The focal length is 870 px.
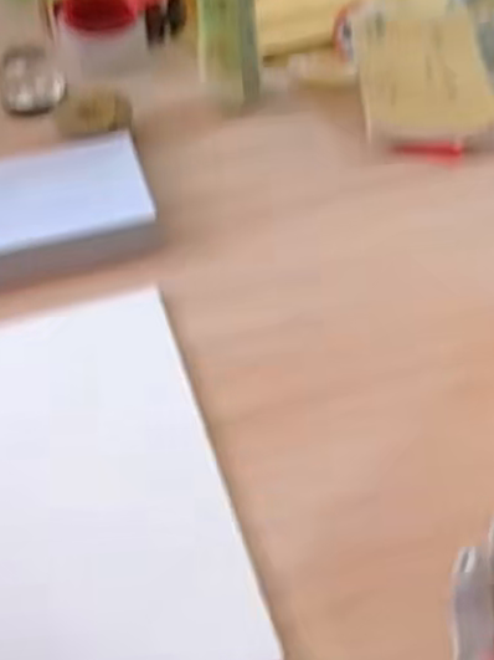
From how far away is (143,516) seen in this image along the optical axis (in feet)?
2.099

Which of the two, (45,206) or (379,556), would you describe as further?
(45,206)

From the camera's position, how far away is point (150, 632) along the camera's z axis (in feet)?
2.010

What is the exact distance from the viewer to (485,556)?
513 millimetres

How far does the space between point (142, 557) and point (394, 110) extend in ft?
1.533

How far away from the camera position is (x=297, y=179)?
0.768 metres

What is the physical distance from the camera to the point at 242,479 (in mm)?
570

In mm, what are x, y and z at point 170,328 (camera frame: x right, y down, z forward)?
(-58, -2, 675)

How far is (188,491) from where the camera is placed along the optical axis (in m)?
0.649

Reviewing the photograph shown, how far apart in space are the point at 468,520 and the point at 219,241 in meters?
0.303

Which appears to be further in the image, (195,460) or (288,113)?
(288,113)

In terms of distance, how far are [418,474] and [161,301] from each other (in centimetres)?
24.0

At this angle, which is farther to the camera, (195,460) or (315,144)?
(315,144)

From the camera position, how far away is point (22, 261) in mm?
687

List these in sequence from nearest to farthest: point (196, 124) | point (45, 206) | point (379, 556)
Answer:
point (379, 556)
point (45, 206)
point (196, 124)

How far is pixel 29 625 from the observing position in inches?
23.31

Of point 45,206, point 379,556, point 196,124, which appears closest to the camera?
point 379,556

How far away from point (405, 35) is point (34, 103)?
0.386 metres

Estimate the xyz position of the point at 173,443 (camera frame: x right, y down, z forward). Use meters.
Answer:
(-0.054, 0.083, 0.656)

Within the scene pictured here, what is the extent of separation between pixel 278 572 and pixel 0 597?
19.3 cm

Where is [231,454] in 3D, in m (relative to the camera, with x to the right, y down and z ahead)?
(-0.010, 0.081, 0.581)

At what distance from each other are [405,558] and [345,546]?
0.037 metres

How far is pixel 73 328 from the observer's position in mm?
668
